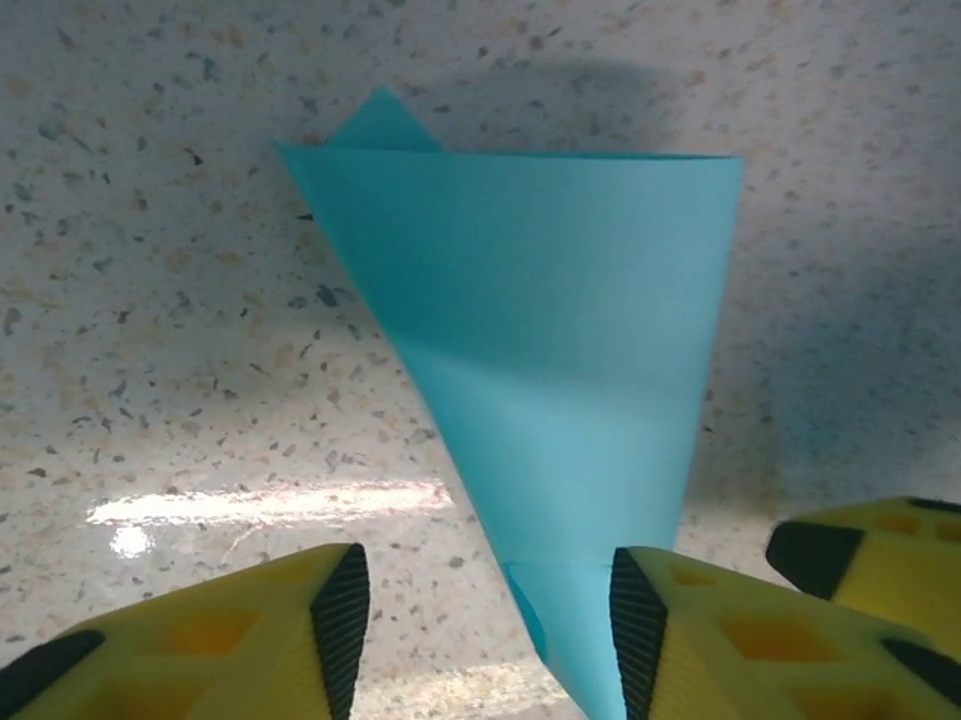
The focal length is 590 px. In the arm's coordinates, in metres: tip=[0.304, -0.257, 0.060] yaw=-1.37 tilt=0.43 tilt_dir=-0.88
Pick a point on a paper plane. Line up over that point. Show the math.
Paper plane: pixel (556, 374)
Going straight down, the gripper lands at: (413, 456)
Error right in the image ≈ 0.033 m
Error up in the image ≈ 0.017 m
Image right, in the arm's axes = (cos(yaw), sin(yaw)) = (cos(-1.37), sin(-1.37)) = (0.199, -0.980)
Image up, in the arm's axes = (-sin(yaw), cos(yaw)) = (0.980, 0.199)
Move = error right · image right + error up · image up = 0.033 · (0.199, -0.980) + 0.017 · (0.980, 0.199) = (0.023, -0.029) m
Goal = tip + move = (0.304, -0.257) + (0.023, -0.029) = (0.327, -0.286) m
Length of the move = √(0.023² + (-0.029)²) = 0.037 m
Lined up already (within 0.02 m)? 0.037 ≥ 0.02, so no
